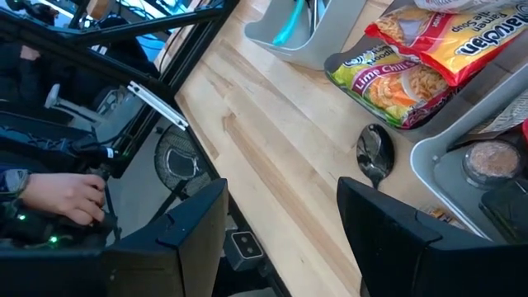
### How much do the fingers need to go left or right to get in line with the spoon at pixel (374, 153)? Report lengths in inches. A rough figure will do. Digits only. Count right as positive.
5

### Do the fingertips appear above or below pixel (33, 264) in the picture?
above

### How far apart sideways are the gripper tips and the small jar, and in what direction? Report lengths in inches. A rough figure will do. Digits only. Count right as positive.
7

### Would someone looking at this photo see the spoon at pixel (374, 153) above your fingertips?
yes

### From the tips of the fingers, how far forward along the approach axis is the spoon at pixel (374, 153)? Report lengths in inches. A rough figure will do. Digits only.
8

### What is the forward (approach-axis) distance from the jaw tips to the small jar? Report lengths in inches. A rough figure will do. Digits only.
4

